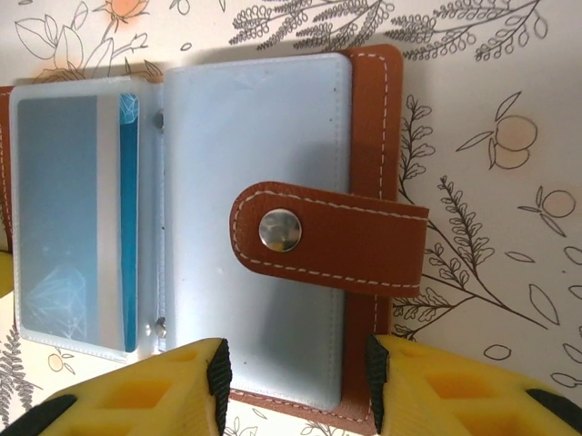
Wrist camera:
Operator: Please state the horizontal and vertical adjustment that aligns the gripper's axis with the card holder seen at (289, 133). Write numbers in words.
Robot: Left: zero centimetres, up: five centimetres.
